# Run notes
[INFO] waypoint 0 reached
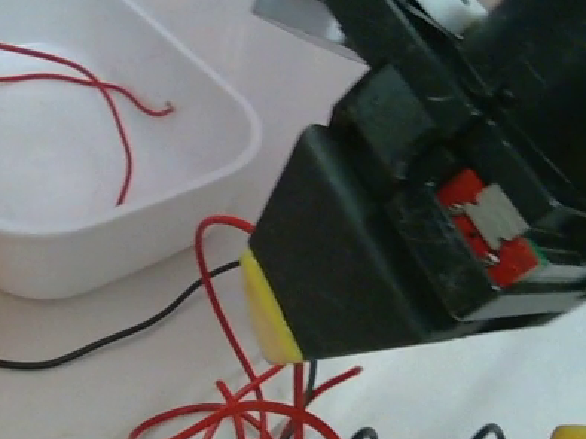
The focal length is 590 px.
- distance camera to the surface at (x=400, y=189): 10.8 cm
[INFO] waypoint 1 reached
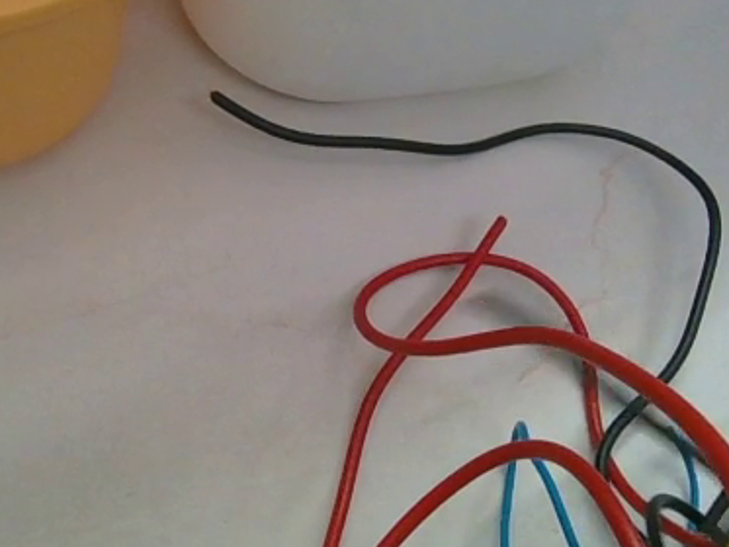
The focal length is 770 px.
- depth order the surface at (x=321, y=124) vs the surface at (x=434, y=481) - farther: the surface at (x=321, y=124)
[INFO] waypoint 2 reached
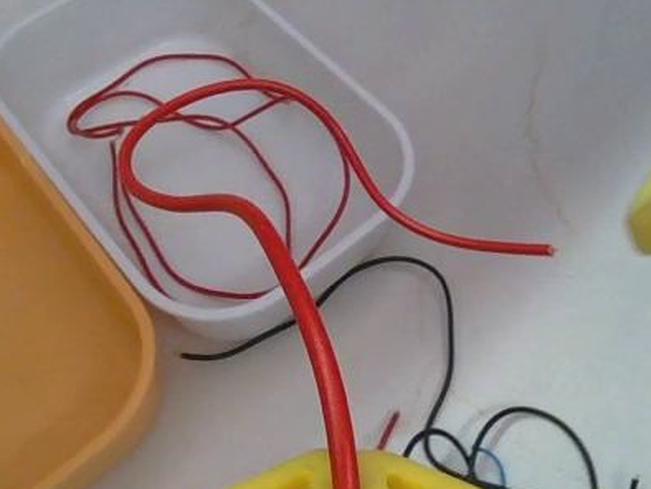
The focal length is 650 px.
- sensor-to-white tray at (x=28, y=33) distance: 39.3 cm
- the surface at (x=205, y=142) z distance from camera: 42.4 cm
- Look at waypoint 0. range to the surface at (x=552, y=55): 9.4 cm
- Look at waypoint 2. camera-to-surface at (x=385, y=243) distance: 39.1 cm
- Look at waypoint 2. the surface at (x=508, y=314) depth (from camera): 37.0 cm
